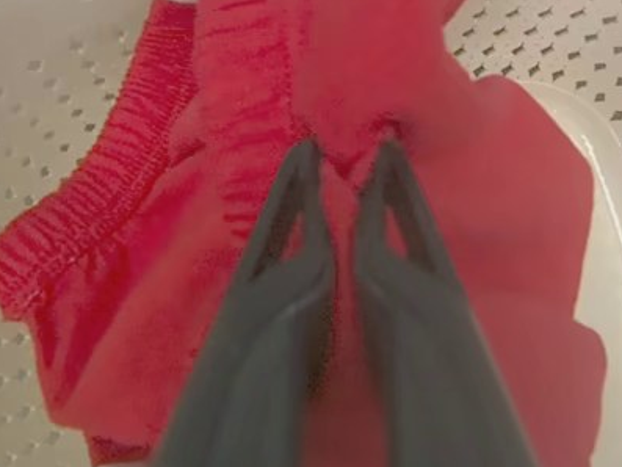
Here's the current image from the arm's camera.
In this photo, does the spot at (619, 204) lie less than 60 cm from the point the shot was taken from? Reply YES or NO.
YES
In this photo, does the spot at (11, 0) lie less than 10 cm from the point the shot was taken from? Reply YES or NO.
NO
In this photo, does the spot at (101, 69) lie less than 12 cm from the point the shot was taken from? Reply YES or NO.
NO
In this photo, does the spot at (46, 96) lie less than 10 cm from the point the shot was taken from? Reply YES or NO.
NO
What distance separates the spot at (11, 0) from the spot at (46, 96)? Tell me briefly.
The spot at (11, 0) and the spot at (46, 96) sit about 4.8 cm from each other.
